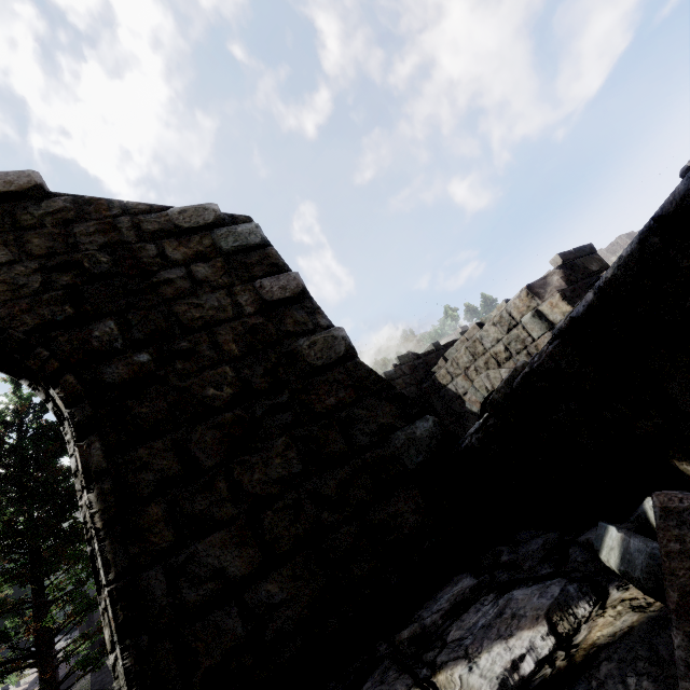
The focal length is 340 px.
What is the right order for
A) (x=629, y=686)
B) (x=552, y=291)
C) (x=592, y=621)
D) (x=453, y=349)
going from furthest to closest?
(x=453, y=349)
(x=552, y=291)
(x=592, y=621)
(x=629, y=686)

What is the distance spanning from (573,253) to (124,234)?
819 centimetres

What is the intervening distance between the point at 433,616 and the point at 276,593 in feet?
3.94

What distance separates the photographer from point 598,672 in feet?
4.17

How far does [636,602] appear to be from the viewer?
4.89 feet

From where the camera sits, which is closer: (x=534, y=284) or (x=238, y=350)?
(x=238, y=350)

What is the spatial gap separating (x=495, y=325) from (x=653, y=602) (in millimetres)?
7274

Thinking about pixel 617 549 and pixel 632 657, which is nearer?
pixel 632 657

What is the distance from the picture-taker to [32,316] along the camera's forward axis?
3.37m

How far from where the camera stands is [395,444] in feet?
11.6

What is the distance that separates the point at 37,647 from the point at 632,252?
40.8 ft

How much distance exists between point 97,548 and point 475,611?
2781 millimetres

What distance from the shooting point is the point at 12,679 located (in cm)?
1363

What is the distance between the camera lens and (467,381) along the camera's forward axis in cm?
960

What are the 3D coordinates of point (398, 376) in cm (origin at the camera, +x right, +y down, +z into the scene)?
(176, 105, 1138)

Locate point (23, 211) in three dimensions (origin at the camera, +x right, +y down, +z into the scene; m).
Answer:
(-3.68, -1.52, 3.95)

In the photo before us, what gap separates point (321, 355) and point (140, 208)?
9.87 feet

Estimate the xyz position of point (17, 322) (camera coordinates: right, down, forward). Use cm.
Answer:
(-313, -21, 330)

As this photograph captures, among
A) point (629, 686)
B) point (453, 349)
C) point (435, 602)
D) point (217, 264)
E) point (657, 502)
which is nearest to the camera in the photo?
point (657, 502)

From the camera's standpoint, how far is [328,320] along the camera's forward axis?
4.15 metres

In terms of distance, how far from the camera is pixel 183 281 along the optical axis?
3965 mm

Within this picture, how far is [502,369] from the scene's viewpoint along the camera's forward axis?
325 inches

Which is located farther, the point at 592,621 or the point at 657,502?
the point at 592,621
